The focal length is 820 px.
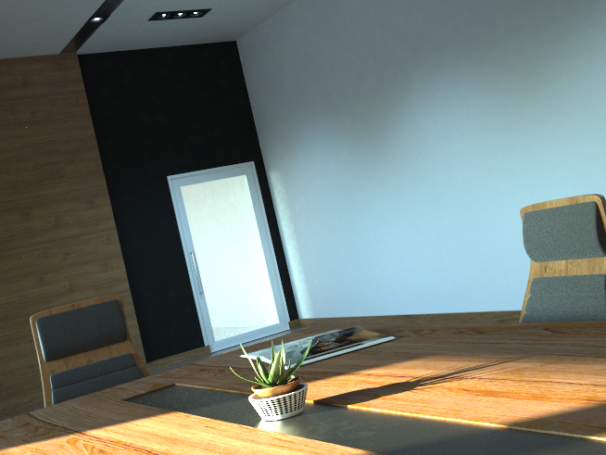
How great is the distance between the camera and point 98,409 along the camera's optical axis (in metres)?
2.61

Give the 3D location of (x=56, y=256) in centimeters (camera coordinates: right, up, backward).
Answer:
(-268, -31, -879)

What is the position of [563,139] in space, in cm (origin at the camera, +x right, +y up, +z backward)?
(203, 69, -651)

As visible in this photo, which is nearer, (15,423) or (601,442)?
(601,442)

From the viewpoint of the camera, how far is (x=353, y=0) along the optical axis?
8309 millimetres

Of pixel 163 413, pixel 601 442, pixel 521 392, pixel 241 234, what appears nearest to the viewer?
pixel 601 442

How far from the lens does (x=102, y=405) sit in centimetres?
267

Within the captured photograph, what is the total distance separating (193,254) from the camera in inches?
384

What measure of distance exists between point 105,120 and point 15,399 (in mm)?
3259

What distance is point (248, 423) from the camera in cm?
197

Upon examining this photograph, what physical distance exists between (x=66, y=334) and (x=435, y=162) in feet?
16.6

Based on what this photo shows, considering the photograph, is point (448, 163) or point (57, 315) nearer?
point (57, 315)

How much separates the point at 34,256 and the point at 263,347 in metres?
6.09

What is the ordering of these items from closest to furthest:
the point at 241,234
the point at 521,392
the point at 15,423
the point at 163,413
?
1. the point at 521,392
2. the point at 163,413
3. the point at 15,423
4. the point at 241,234

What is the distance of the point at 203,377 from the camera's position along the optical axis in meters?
2.79

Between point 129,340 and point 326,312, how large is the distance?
21.1 ft

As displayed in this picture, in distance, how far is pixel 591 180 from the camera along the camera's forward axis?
6.36 metres

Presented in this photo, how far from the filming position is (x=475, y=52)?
7091mm

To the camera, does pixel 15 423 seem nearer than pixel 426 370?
No

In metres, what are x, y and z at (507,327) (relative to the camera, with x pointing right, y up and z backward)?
(0.61, -0.30, -2.47)

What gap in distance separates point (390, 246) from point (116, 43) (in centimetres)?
383

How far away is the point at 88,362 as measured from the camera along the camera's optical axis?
340 centimetres

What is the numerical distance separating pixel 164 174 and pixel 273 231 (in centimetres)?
159
